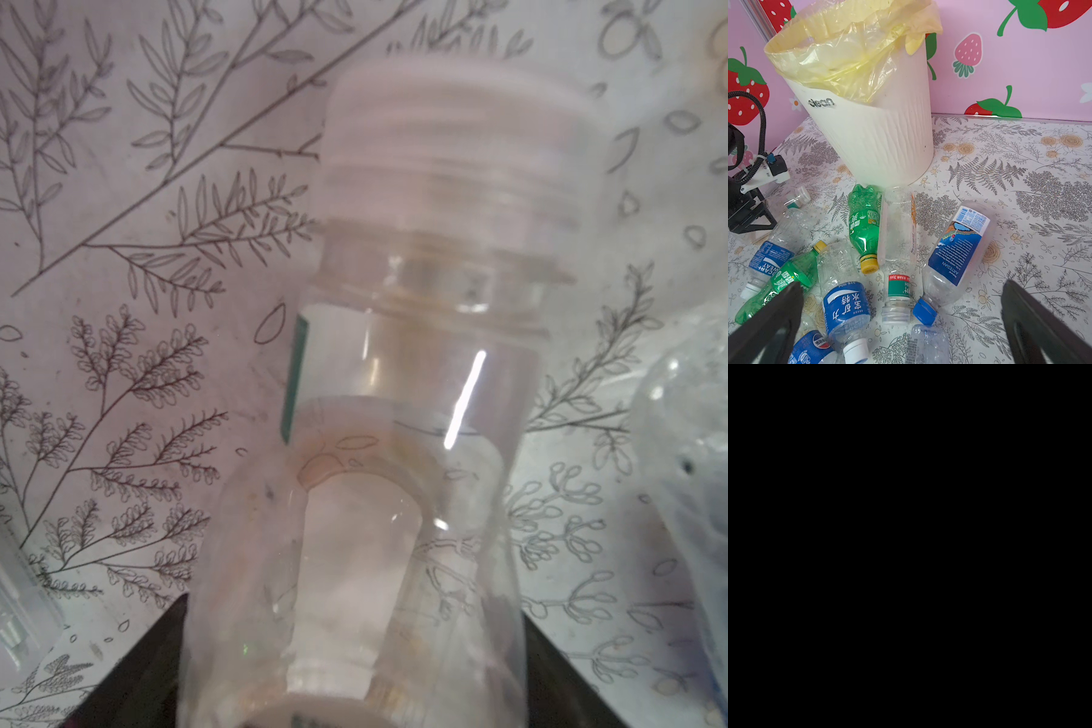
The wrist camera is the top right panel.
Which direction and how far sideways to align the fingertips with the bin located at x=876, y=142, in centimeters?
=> left 4.1 centimeters
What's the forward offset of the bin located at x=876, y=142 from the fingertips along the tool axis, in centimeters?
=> roughly 28.6 centimeters
